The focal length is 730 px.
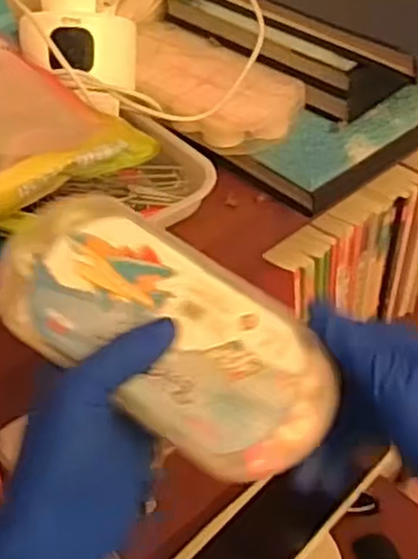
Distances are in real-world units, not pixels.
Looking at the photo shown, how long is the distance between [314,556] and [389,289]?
541mm

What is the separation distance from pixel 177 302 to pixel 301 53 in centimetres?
29.1

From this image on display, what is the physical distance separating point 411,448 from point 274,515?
0.840 meters

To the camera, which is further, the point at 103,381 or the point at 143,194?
the point at 143,194

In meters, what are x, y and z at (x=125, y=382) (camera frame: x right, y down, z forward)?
(-0.038, 0.047, 0.334)

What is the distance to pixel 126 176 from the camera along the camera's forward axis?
1.822ft

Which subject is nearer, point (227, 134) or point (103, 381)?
point (103, 381)

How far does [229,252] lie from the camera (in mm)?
550

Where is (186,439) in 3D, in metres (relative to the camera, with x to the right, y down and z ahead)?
(-0.010, 0.072, 0.332)

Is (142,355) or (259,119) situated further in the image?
(259,119)

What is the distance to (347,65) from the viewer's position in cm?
54.2

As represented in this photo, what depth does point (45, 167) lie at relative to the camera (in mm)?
436

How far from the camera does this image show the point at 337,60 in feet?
1.797

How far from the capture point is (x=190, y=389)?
1.109ft

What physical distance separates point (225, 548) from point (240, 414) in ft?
2.649

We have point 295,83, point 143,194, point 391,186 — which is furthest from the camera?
point 391,186

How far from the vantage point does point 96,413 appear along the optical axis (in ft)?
1.054

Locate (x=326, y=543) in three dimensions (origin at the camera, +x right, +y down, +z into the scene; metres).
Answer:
(0.189, 0.424, 1.186)

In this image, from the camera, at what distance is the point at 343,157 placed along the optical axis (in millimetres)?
546

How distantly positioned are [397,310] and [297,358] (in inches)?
23.52

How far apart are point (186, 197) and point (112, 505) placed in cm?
24.4

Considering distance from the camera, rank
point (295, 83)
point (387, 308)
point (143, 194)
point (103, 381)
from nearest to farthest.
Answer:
point (103, 381) < point (143, 194) < point (295, 83) < point (387, 308)

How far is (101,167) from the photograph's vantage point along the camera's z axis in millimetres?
459
